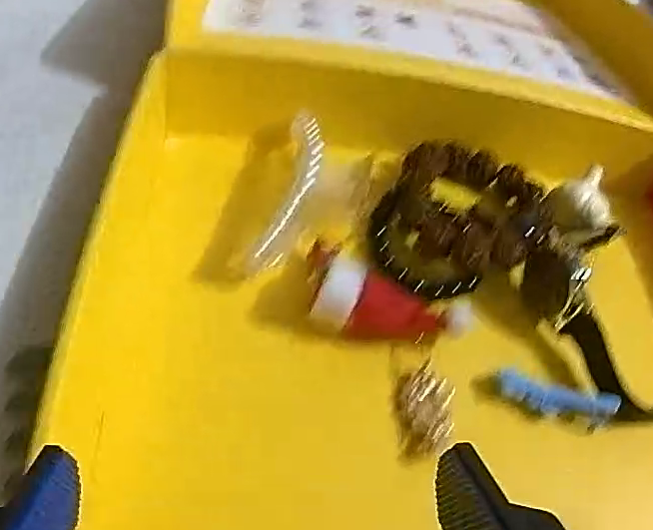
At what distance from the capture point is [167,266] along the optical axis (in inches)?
10.72

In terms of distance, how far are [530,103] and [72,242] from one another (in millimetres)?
255

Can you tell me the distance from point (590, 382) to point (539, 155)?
147mm

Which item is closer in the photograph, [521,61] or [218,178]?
[218,178]

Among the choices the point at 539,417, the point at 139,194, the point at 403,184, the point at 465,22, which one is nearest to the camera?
the point at 539,417

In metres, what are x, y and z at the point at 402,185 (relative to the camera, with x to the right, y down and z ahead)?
(0.038, -0.039, 0.301)

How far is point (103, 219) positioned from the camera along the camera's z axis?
0.216 m

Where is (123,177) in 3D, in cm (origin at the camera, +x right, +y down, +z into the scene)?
(-8.1, -3.6, 23.9)

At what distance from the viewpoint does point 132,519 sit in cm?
19.7

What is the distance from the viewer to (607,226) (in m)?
0.311

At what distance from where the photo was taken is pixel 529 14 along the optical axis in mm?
462

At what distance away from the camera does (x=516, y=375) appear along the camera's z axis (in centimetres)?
25.2

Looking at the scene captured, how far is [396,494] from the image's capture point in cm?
21.9

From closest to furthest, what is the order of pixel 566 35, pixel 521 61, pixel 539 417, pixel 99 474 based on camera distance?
pixel 99 474 → pixel 539 417 → pixel 521 61 → pixel 566 35

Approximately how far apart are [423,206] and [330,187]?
0.046m

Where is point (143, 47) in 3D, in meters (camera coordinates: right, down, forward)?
(-0.111, -0.137, 0.355)

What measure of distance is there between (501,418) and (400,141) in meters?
0.168

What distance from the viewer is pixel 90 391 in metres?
0.203

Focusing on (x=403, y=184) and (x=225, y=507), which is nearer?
(x=225, y=507)

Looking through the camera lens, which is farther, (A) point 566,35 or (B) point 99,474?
(A) point 566,35

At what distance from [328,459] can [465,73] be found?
225mm

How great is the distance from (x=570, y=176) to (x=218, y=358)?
25.0 centimetres

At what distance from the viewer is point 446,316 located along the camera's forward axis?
255mm
